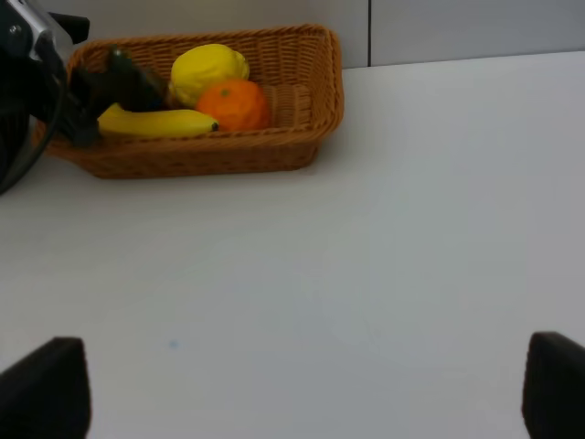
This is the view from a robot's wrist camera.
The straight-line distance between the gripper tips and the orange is 0.440 m.
